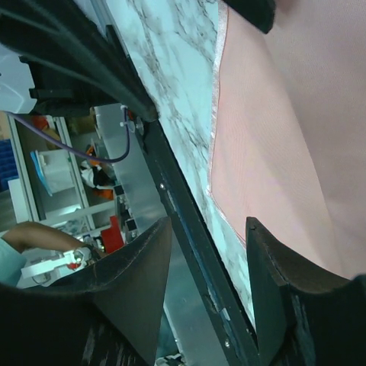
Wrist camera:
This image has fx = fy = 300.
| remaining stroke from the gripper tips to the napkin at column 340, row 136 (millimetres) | 29 |
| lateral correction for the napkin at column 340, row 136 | right |
